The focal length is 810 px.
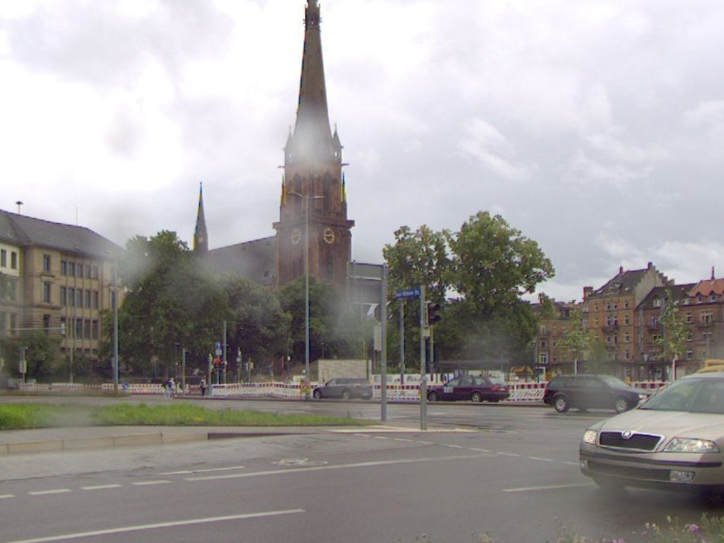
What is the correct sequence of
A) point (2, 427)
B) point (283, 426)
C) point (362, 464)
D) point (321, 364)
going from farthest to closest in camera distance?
point (321, 364) → point (283, 426) → point (2, 427) → point (362, 464)

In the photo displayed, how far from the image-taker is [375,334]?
28394 millimetres

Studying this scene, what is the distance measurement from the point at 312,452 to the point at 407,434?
3.25m

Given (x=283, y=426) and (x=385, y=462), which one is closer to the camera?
(x=385, y=462)

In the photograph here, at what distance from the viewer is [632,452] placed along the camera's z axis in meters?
10.4

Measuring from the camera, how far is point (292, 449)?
43.8ft

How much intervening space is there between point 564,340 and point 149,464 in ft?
139

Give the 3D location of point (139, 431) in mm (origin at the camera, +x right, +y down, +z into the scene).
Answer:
(-4290, 2962, 15087)

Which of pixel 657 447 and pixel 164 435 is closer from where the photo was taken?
pixel 657 447

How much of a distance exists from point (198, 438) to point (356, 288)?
12.9m

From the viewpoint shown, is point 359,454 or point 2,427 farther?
point 2,427

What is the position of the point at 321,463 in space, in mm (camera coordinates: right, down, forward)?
(-595, 2631, 11469)

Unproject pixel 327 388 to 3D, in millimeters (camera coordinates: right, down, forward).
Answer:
(-2220, 7013, 50731)

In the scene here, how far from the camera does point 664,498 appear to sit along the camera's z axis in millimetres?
9437

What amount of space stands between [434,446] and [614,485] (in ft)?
14.5

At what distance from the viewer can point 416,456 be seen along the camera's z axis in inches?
487

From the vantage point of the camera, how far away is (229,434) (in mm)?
15805

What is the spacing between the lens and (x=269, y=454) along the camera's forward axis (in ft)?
40.8

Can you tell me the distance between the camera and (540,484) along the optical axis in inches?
389

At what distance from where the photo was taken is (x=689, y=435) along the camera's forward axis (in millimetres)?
9758

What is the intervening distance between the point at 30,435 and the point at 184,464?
419 cm

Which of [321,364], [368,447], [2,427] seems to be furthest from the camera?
[321,364]

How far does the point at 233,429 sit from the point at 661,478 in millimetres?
8535
